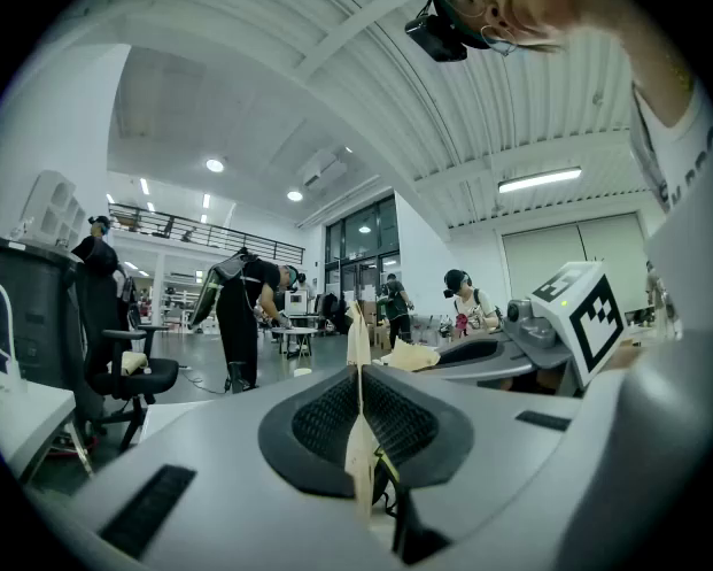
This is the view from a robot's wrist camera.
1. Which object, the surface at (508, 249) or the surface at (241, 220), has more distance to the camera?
The surface at (241, 220).
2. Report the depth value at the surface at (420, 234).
12.9 feet.
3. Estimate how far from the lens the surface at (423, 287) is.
12.5 feet.
